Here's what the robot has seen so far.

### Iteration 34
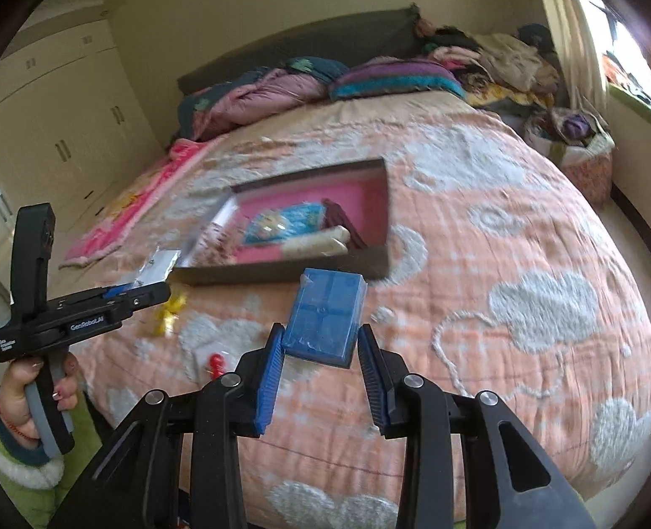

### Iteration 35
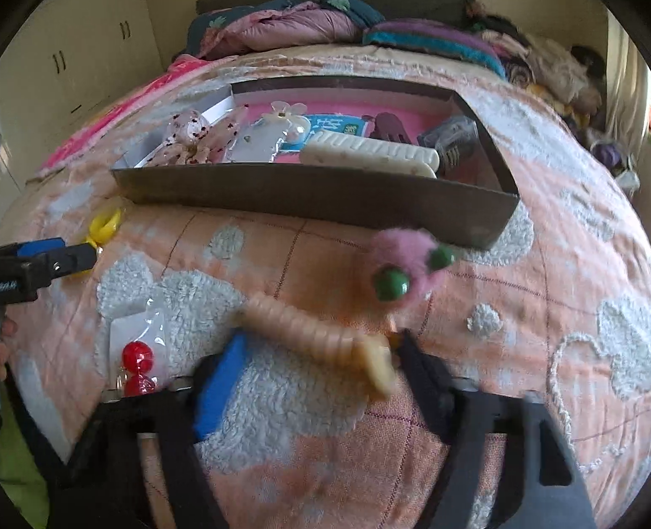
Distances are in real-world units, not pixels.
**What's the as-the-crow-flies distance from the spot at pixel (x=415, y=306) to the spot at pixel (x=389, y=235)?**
1.5 inches.

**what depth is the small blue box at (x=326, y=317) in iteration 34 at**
4.5 inches.

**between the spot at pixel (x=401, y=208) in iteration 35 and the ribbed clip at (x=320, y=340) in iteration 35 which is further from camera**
The spot at pixel (x=401, y=208) in iteration 35.

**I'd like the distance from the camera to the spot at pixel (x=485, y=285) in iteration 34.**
8.7 inches.

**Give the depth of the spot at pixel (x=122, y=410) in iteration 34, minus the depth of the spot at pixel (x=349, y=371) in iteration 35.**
4.7 inches.

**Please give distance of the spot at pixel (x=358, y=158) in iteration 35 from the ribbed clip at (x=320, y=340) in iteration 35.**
3.5 inches.

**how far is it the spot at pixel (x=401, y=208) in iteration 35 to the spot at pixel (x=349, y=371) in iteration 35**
3.2 inches.

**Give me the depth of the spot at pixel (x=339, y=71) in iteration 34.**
43.0 inches.

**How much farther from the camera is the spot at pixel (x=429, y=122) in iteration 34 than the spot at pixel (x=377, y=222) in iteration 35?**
17.5 inches.

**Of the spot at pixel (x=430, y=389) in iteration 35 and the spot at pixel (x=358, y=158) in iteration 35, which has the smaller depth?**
The spot at pixel (x=430, y=389) in iteration 35.

